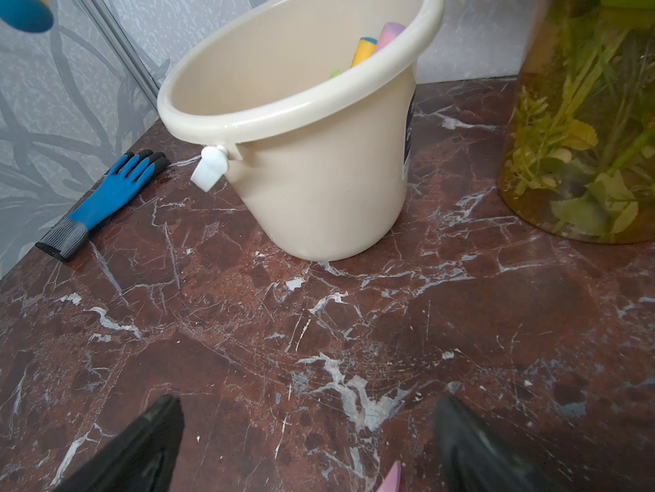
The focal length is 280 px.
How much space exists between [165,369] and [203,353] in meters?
0.044

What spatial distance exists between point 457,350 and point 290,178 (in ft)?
0.603

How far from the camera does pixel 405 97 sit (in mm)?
197

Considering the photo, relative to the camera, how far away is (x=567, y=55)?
19.1cm

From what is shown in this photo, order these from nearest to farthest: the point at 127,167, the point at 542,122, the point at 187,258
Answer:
the point at 542,122
the point at 187,258
the point at 127,167

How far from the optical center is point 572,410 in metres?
0.199

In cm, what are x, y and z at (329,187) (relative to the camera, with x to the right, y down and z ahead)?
(0.0, -4.1, 21.0)

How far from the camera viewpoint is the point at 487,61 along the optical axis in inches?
17.72

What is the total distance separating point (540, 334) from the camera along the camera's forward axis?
22.8 cm

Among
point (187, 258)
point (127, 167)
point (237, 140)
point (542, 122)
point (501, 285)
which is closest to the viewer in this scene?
point (237, 140)

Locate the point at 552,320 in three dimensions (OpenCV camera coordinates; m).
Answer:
(0.176, 0.054, 0.232)

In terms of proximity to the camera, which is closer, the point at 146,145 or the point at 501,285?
the point at 501,285

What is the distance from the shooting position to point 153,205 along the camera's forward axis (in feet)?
1.499

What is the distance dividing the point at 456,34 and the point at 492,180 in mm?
259

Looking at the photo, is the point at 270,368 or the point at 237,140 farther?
the point at 270,368

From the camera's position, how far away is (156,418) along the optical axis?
78mm

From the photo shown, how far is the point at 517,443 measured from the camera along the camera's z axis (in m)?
0.194

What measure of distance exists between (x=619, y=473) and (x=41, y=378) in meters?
0.535

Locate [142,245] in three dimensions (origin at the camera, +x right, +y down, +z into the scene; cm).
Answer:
(-28.5, 0.0, 40.3)

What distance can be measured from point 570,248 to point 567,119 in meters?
0.108

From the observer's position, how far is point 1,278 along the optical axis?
487mm

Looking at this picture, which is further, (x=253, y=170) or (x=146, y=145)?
(x=146, y=145)

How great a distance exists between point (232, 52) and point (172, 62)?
0.512 m
